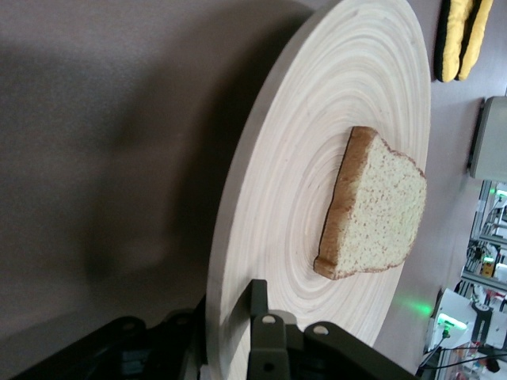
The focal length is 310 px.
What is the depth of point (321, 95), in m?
0.179
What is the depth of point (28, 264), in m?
0.107
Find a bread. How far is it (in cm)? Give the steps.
Position in the image: (379, 197)
Edges: (359, 271), (392, 149)
Apparent size = sqrt((392 - 359)^2 + (271 - 149)^2) = 126 px
Actual size ≈ 10.6 cm
Distance from the camera = focal length * actual size / apparent size = 310 * 10.6 / 126 = 26.1 cm
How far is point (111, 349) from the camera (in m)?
0.100
